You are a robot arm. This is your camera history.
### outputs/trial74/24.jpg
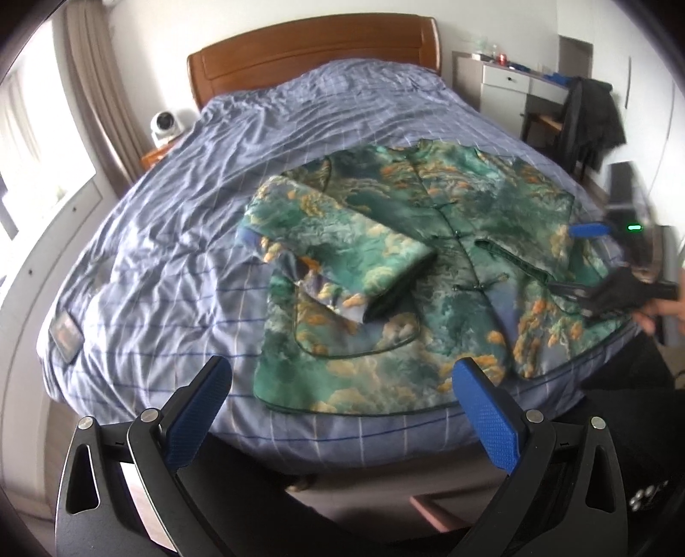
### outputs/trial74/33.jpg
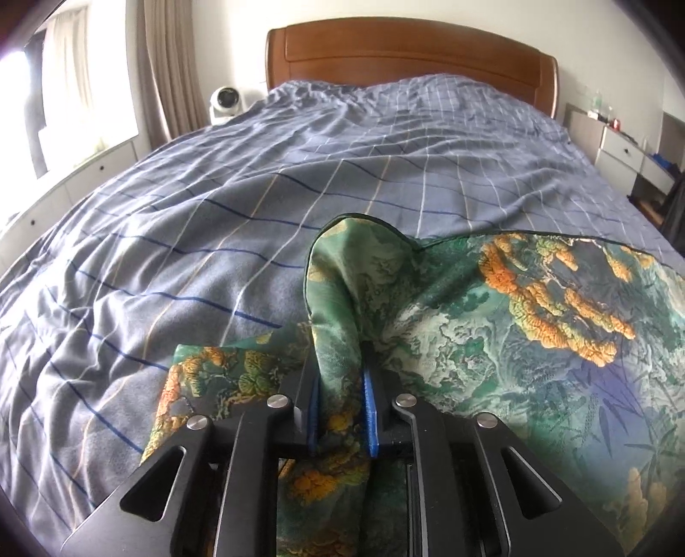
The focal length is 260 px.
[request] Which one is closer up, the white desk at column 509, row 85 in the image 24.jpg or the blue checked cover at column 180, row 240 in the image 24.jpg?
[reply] The blue checked cover
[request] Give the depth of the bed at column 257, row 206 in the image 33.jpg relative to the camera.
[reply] ~8.4 inches
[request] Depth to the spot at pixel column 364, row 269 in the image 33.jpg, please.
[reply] ~5.2 inches
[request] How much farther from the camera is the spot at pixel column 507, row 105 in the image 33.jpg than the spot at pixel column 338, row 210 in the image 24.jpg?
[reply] 17.3 inches
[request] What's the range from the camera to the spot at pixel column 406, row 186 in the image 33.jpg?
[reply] ~10.2 inches
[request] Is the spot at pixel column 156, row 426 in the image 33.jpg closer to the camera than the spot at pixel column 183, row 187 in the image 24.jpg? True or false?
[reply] True
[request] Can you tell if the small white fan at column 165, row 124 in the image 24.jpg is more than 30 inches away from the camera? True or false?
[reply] True
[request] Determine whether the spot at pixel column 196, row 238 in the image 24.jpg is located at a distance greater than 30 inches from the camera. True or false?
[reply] False
